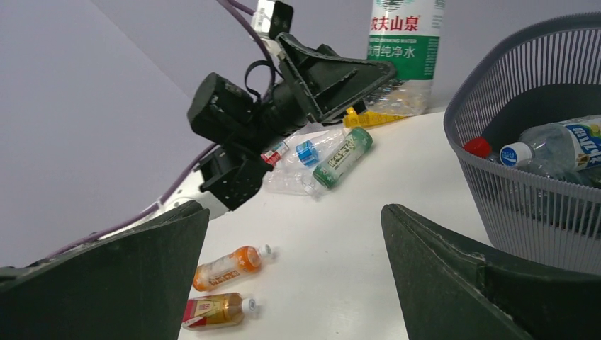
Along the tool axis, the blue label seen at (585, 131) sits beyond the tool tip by 19 centimetres.
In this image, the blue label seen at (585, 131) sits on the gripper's right.
